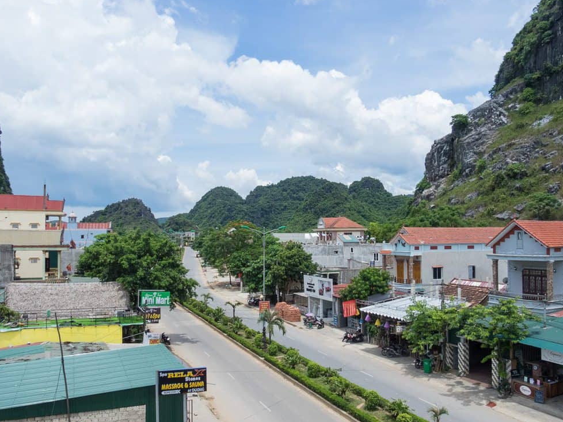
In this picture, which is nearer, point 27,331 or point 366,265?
point 27,331

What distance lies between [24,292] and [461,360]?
77.8 feet

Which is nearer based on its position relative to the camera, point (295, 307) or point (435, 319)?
point (435, 319)

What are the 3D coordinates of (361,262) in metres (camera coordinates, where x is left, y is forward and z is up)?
(-7.92, 46.35, -5.07)

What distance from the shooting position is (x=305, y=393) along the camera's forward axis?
21.0 m

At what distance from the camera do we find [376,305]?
29.2 metres

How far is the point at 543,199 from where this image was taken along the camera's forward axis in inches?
2243

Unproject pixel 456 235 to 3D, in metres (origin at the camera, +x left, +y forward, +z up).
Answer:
(-12.55, 33.85, -1.78)

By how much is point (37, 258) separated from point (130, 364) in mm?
32536

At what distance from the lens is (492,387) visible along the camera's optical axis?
21.1 metres

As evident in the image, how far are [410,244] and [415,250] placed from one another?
632 millimetres

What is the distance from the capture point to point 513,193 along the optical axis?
69.3m

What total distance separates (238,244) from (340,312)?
1082 inches

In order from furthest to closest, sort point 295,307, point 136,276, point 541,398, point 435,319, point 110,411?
point 295,307
point 136,276
point 435,319
point 541,398
point 110,411

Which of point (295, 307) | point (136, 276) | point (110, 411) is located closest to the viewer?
point (110, 411)

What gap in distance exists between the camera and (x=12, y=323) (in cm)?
2375

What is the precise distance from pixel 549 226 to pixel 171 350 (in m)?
22.6

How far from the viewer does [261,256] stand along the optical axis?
2040 inches

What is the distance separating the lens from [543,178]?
67116 millimetres

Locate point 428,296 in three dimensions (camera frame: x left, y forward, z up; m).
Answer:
(-9.13, 29.32, -5.35)

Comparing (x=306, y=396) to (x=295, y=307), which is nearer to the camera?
(x=306, y=396)

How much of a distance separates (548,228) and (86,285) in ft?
85.7

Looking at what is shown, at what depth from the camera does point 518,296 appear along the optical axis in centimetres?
2421
